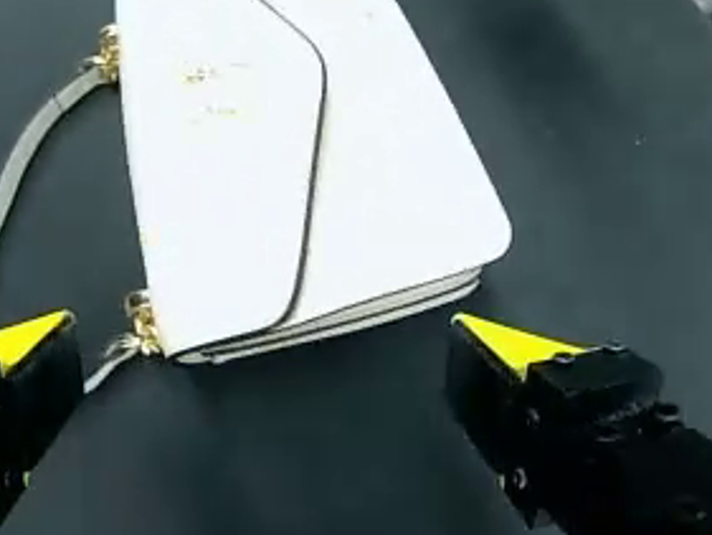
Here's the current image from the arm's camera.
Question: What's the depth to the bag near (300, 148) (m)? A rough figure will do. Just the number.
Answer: 0.20

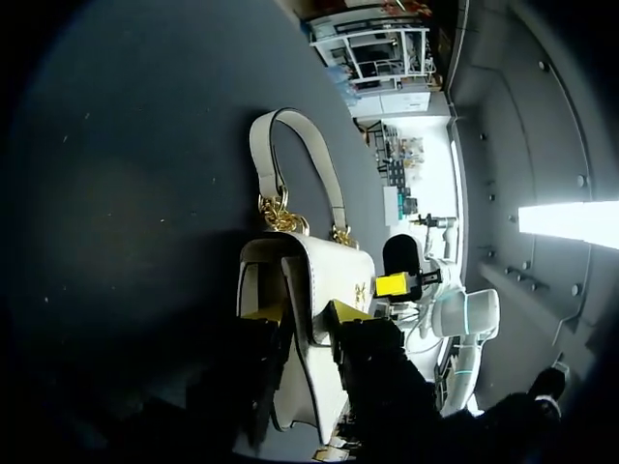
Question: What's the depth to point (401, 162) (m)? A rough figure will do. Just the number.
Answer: 5.00

